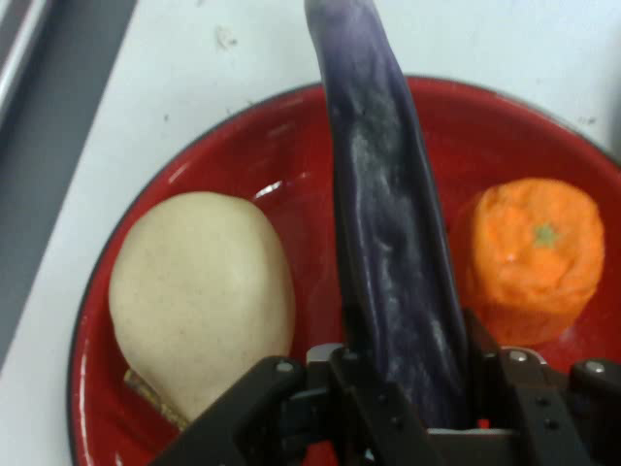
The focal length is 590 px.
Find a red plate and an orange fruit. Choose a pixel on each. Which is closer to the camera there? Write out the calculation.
Red plate: at (194, 159), depth ≈ 25.3 cm
Orange fruit: at (528, 257), depth ≈ 21.1 cm
Comparison: 21.1 < 25.3
Closer: orange fruit
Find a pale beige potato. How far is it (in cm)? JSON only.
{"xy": [198, 291], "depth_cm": 20.4}
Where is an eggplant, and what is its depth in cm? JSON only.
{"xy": [394, 243], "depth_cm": 16.3}
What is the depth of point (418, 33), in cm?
30.8
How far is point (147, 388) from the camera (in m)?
0.20
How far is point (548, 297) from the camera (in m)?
0.21
